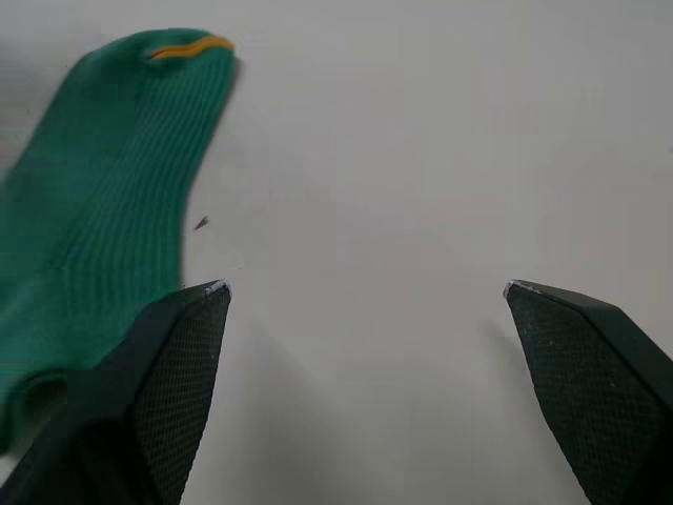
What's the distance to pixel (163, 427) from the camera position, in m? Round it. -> The camera sees pixel (163, 427) at a depth of 0.06 m.
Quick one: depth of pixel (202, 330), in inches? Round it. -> The depth of pixel (202, 330) is 3 in.
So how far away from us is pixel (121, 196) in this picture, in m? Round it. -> Pixel (121, 196) has a depth from the camera of 0.16 m.
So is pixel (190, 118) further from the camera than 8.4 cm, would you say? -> Yes
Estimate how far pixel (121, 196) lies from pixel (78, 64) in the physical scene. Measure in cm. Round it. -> Pixel (121, 196) lies at a distance from pixel (78, 64) of about 9 cm.
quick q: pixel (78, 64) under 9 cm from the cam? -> No
